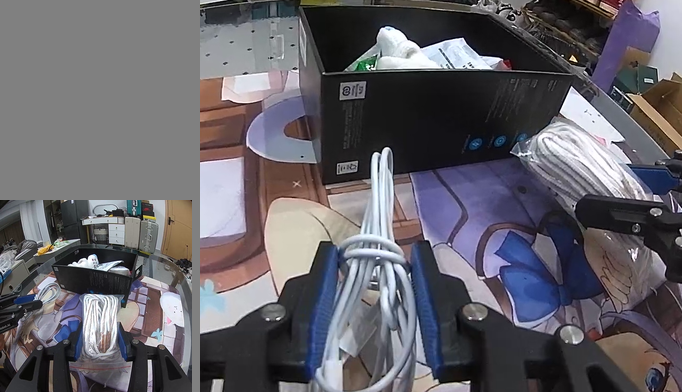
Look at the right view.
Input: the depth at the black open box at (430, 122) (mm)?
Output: 183 mm
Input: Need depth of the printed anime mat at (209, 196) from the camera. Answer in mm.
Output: 154 mm
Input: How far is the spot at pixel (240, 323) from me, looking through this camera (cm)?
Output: 7 cm
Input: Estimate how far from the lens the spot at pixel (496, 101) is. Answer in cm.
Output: 19 cm
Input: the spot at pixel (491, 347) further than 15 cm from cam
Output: nope
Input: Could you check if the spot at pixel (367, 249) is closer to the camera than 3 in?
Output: nope
